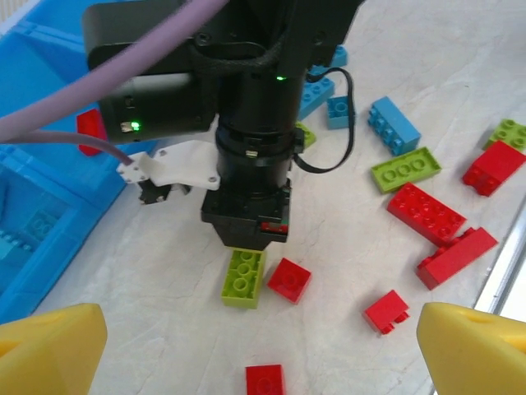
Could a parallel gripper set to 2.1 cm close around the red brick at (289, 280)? no
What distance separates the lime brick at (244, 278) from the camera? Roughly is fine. around 30 cm
